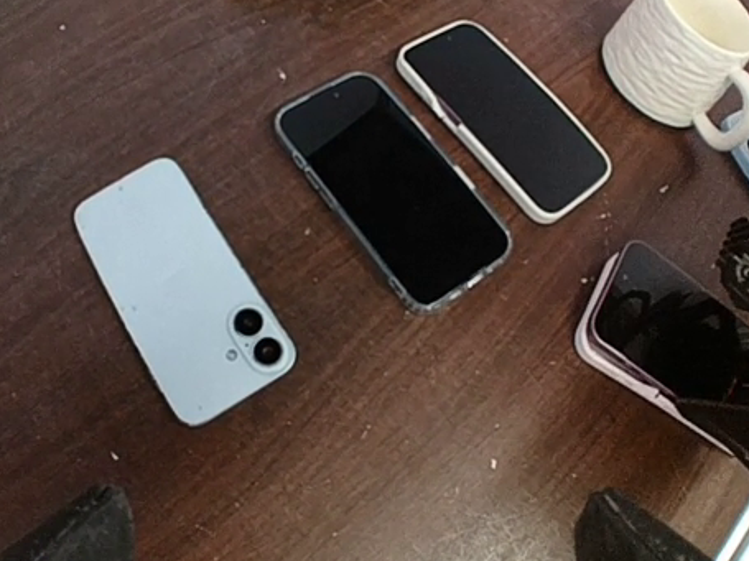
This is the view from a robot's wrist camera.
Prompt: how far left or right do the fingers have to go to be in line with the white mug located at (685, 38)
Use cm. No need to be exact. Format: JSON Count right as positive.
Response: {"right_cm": 21}

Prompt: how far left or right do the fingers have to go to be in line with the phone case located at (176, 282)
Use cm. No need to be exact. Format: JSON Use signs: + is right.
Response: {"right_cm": -9}

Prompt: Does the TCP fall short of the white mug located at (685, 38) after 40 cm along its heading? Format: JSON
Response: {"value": false}

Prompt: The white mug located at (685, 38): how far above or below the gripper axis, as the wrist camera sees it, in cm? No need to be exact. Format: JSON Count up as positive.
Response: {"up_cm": 8}

